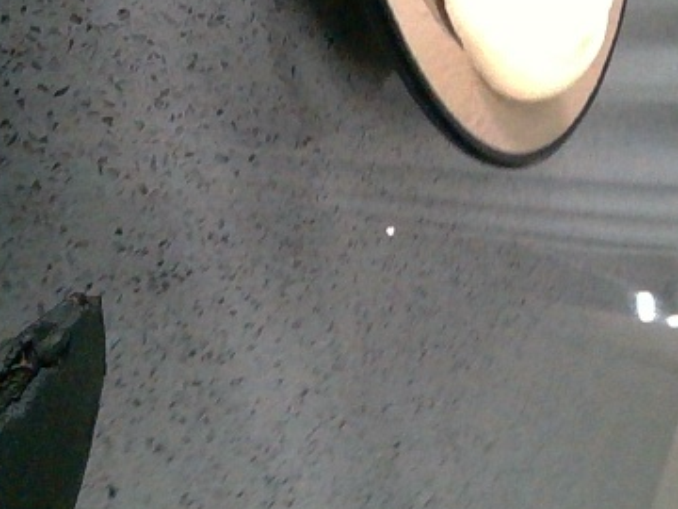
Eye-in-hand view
The white bun: how far in front of the fingers, along the direction the hand points? In m, please. Tell me briefly.
About 0.116 meters, forward only.
vertical gripper-frame offset to the white bun? In m, please. Tell me briefly.
Target offset 0.005 meters up.
Identify whether the white bun is left or right of the gripper in the image. Tell me briefly.
My answer: right.
